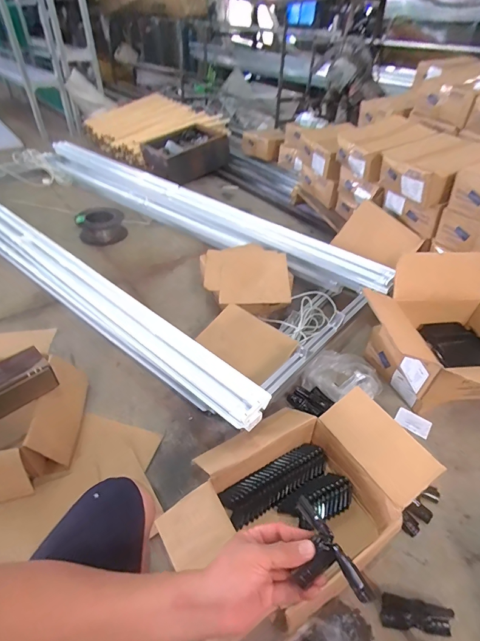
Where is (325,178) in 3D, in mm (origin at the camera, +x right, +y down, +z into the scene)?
(441, -730, 1830)

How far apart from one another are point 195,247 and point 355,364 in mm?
1098

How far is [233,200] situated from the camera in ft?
8.134

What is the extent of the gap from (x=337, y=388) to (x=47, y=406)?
81.0 cm

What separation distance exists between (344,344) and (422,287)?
13.21 inches

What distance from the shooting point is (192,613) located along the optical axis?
1.187 ft

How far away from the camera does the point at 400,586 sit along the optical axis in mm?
724

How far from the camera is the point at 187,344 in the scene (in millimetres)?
1094

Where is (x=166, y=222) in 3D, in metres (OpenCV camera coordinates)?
(-0.433, -0.577, 2.113)

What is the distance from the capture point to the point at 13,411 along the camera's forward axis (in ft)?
3.086

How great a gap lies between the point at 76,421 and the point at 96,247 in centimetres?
126.2

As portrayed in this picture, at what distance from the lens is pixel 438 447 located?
101.1cm

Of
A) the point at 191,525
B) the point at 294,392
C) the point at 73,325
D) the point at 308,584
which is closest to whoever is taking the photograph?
the point at 308,584

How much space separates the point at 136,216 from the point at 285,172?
106.5 centimetres

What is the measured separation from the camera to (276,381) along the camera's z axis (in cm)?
99.1

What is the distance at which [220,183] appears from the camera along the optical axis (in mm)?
2634

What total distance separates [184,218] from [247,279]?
810 millimetres

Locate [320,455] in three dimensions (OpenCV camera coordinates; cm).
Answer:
(21.1, 35.2, 91.9)

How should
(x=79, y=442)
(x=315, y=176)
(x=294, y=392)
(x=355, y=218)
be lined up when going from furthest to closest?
(x=315, y=176) > (x=355, y=218) > (x=294, y=392) > (x=79, y=442)

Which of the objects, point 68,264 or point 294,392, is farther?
point 68,264

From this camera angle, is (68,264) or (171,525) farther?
(68,264)

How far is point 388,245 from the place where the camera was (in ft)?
5.158

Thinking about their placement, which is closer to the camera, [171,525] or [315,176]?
[171,525]
